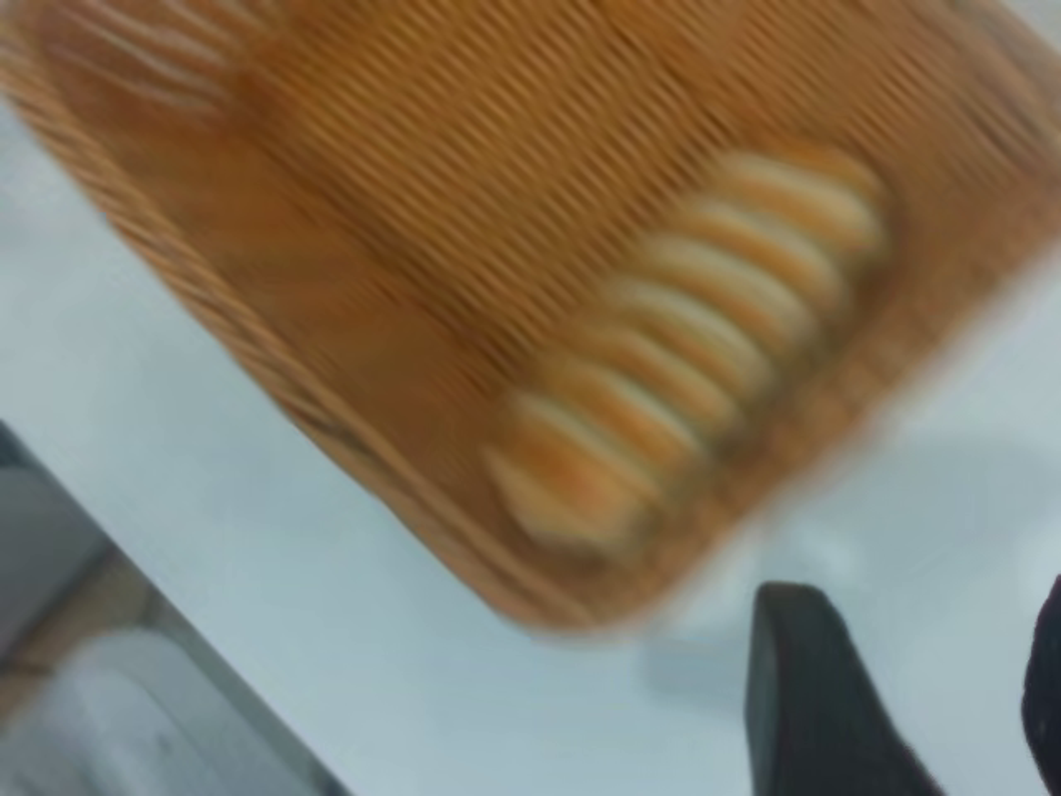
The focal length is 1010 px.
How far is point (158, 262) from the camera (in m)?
0.297
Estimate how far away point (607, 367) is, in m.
0.269
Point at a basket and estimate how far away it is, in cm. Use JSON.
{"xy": [385, 191], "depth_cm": 37.4}
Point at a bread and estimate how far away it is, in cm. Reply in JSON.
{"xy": [731, 299], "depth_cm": 26.6}
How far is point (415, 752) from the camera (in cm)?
36.0
